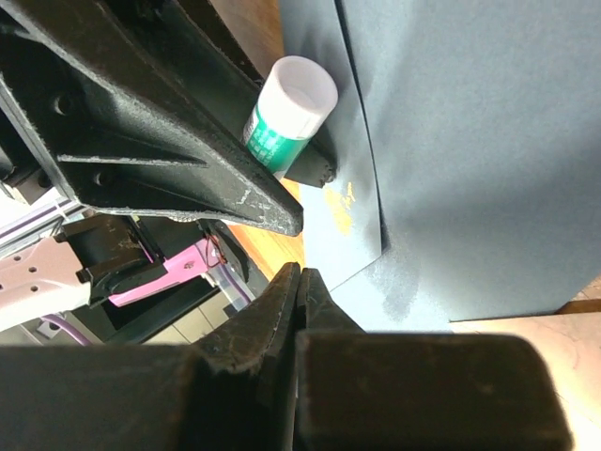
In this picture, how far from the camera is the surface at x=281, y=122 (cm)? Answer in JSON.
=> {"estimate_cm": 11.0}
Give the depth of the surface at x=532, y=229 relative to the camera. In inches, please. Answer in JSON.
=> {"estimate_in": 3.4}
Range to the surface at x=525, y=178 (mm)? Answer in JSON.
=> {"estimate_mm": 82}
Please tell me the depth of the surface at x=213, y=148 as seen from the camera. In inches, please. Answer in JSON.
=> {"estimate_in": 4.6}
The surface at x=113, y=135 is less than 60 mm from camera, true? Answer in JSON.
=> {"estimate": false}
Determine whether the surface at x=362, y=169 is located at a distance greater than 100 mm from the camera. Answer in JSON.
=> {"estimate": true}
